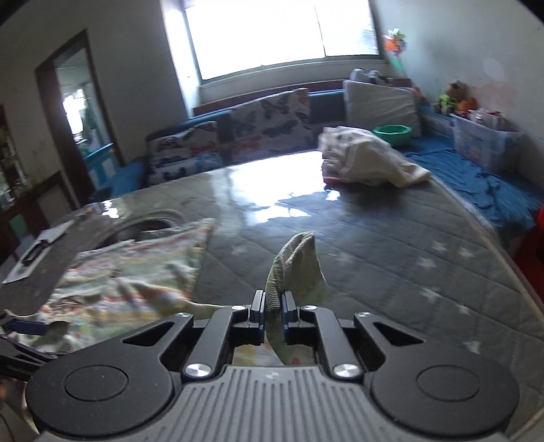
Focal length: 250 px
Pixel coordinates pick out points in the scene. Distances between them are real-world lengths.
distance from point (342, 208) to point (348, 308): 7.5 inches.
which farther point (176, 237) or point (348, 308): Point (176, 237).
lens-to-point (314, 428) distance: 1.5 inches.
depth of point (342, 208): 15.0 inches.
